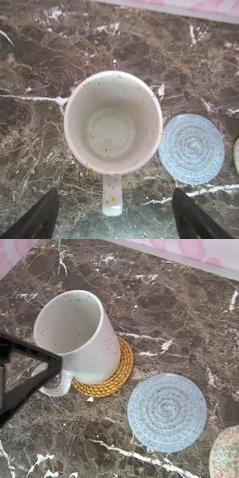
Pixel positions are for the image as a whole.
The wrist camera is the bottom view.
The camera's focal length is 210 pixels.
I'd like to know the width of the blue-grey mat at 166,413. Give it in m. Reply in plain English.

The physical width of the blue-grey mat at 166,413 comes out to 0.107 metres.

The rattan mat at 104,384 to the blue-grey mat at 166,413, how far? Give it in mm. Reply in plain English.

Going straight from the rattan mat at 104,384 to the blue-grey mat at 166,413 covers 104 millimetres.

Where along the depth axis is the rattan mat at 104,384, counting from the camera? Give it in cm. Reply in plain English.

The estimated depth of the rattan mat at 104,384 from the camera is 31.6 centimetres.

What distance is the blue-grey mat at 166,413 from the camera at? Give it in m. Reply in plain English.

Looking through the camera, the blue-grey mat at 166,413 is about 0.279 metres away.

